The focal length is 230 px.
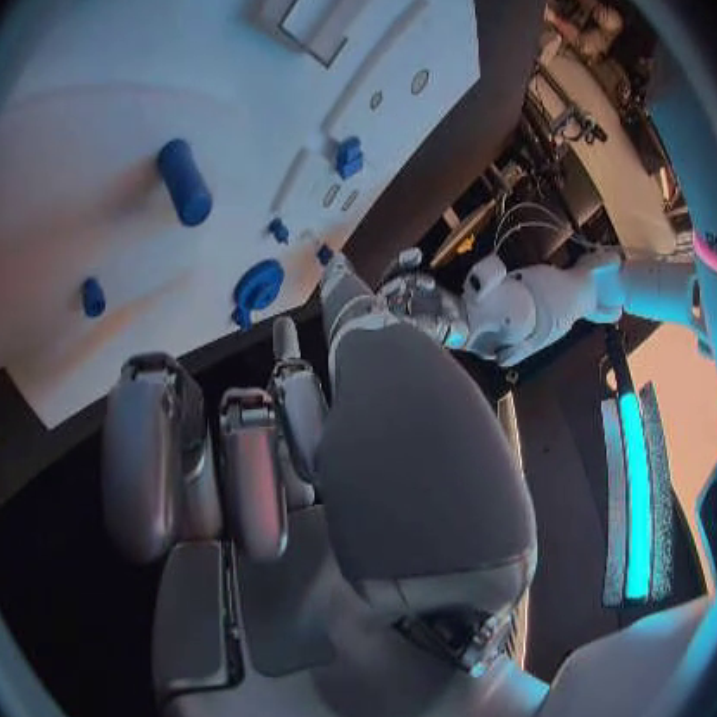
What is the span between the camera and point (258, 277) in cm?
21.7

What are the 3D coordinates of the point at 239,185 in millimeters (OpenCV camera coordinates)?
(-81, -96, 131)

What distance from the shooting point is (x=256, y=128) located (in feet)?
0.351

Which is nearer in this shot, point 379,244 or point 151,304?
point 151,304

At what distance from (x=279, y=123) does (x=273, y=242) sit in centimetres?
10.8

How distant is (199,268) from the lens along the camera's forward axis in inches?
6.20

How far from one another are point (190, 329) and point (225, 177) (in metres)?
0.144

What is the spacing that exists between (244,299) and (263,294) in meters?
0.021

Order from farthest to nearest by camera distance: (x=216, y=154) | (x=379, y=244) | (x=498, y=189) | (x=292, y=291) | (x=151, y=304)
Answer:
(x=498, y=189), (x=379, y=244), (x=292, y=291), (x=151, y=304), (x=216, y=154)

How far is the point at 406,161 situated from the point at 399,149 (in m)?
0.042

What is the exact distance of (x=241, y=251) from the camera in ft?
0.607

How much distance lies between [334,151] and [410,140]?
115 mm

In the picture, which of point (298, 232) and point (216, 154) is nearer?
point (216, 154)

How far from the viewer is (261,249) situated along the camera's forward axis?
0.207 meters

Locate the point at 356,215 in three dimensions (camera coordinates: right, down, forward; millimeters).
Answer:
(-1, -154, 290)

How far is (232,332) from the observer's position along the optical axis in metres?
0.280

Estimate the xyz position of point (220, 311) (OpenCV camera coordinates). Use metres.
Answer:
(-0.152, -0.042, 0.227)

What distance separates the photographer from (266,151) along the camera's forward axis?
0.415ft

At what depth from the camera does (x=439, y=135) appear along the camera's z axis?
25.3 centimetres

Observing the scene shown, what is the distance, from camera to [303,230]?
234 mm

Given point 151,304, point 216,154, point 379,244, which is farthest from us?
point 379,244

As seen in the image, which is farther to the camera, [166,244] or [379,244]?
[379,244]

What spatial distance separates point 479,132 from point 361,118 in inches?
12.48
